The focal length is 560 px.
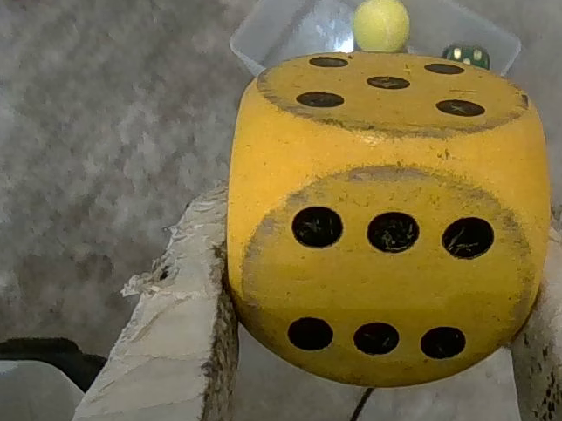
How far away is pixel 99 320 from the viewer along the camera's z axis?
0.658 m

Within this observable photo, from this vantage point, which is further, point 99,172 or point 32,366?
point 99,172

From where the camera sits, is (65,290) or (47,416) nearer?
(47,416)

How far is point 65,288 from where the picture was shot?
67.0cm

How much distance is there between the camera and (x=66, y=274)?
0.673 m

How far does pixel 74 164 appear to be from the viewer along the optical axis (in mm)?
698

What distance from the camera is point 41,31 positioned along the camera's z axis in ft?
2.423

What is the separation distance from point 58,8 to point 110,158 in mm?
214

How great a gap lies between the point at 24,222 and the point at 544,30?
666 mm

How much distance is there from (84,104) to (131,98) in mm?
59

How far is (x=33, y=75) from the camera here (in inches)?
28.65

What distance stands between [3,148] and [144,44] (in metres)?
0.215

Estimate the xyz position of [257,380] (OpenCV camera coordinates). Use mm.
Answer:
(-26, 191, 622)

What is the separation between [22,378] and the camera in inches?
15.75

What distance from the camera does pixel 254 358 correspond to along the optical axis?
2.063 ft

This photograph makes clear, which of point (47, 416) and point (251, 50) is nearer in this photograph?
point (47, 416)

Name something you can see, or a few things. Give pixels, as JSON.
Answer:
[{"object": "clear box", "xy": [290, 17]}, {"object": "yellow die", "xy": [385, 270]}]

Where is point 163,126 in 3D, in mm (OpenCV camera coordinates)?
(-141, -100, 694)
